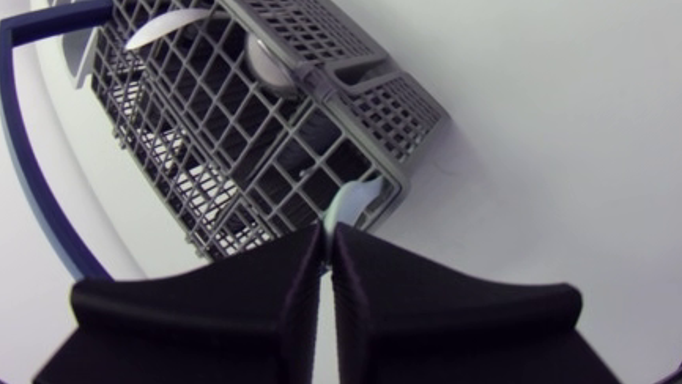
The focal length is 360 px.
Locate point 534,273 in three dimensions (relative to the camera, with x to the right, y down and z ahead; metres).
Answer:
(0.153, 0.070, 0.251)

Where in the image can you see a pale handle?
(350,202)

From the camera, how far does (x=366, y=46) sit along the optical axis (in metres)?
0.216

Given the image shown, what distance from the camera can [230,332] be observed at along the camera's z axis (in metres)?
0.040

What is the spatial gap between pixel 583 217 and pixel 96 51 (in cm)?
37.6

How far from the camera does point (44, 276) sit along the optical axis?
0.453 meters

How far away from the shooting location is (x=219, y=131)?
17.8cm

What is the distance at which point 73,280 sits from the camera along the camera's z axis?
491 millimetres

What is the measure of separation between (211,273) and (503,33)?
21.8 cm

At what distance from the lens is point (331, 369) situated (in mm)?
420

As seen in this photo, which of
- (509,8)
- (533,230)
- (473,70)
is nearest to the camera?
(509,8)

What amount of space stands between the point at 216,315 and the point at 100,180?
0.655 m

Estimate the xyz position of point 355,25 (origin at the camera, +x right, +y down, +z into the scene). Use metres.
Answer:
(0.011, -0.115, 0.229)

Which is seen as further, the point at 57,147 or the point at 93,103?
the point at 57,147

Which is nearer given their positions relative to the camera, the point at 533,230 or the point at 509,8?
the point at 509,8

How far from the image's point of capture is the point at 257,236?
0.195m

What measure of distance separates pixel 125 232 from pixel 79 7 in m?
0.497

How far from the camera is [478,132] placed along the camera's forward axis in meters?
0.231
